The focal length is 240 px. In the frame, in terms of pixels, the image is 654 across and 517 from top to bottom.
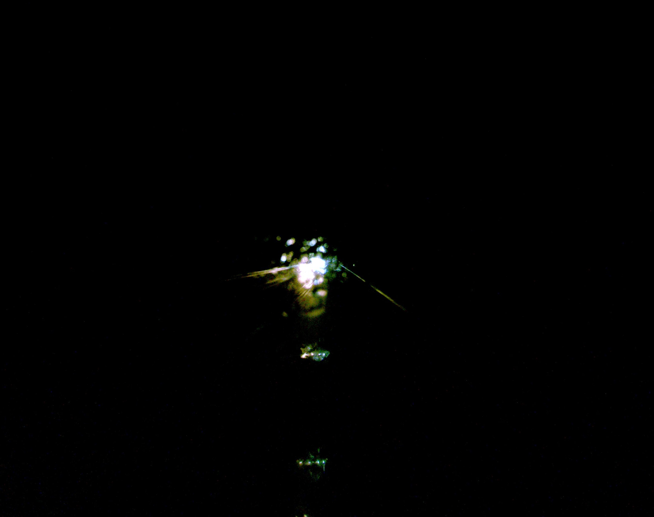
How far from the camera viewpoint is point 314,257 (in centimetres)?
3593

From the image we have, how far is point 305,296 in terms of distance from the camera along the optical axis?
10020mm

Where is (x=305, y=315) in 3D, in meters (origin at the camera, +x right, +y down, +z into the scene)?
(-0.71, 1.60, 6.79)

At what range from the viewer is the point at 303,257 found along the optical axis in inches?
1407

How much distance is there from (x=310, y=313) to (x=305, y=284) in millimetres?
8232

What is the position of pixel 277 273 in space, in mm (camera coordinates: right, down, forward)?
(-5648, 1740, 25641)

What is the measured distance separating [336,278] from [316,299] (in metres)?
9.92

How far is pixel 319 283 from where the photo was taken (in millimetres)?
15781

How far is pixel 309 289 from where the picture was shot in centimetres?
1256

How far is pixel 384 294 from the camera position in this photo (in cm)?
1024

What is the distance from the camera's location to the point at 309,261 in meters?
35.9

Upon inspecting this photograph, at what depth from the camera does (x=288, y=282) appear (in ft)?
53.2

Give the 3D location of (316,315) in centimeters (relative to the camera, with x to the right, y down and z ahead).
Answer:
(-44, 159, 680)

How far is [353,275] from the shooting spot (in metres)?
22.6
